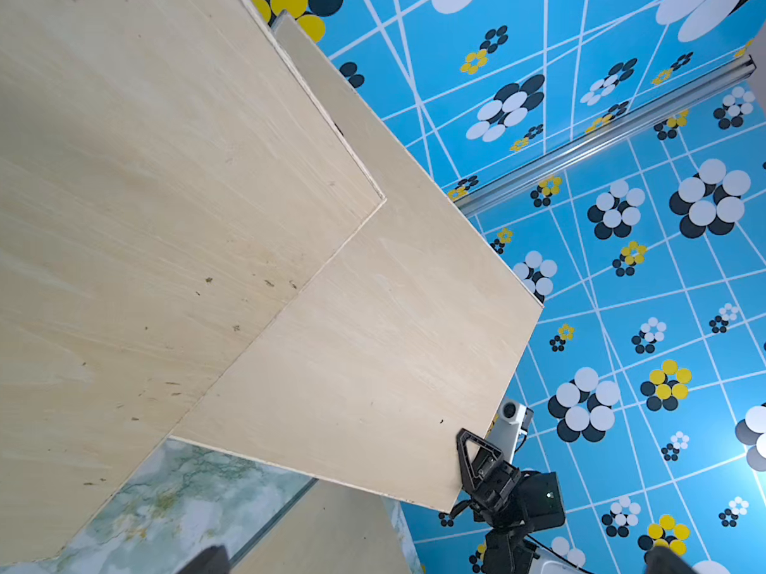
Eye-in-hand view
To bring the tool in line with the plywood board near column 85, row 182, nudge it left.
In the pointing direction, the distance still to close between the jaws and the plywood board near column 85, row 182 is 10.2 centimetres.
